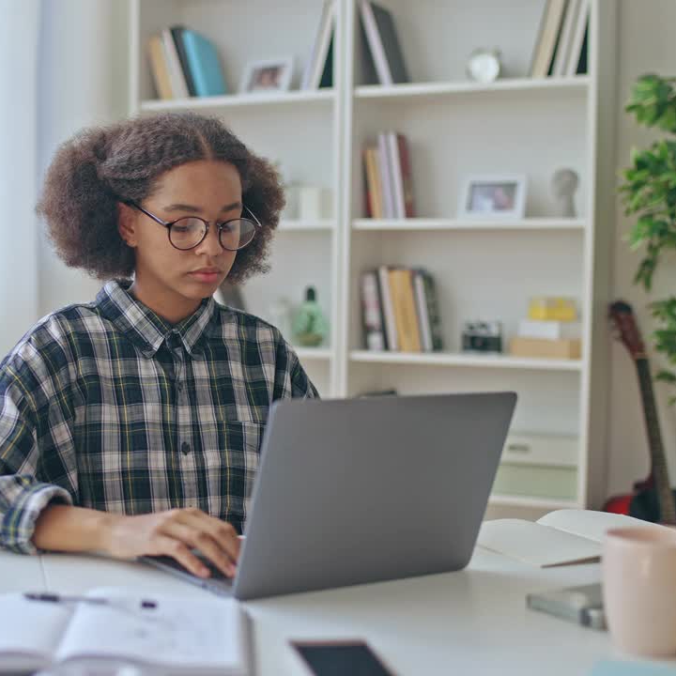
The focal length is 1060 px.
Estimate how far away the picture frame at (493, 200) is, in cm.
319.7
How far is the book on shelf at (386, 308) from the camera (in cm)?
324.4
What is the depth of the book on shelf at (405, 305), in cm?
322.9
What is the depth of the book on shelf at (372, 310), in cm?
325.0
